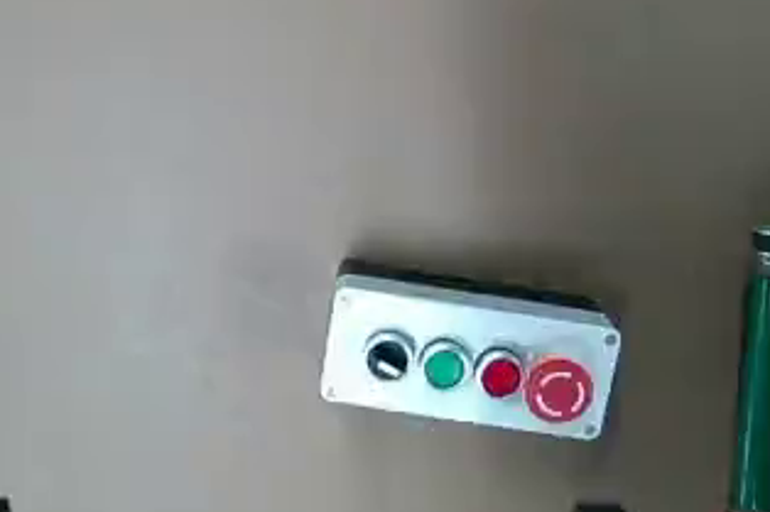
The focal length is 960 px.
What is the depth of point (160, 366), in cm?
63.4
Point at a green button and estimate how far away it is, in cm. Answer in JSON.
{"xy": [447, 368], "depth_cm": 55.1}
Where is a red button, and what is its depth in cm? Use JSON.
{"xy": [560, 385], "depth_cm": 54.2}
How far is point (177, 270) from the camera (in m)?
0.621
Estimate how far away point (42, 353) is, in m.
0.633
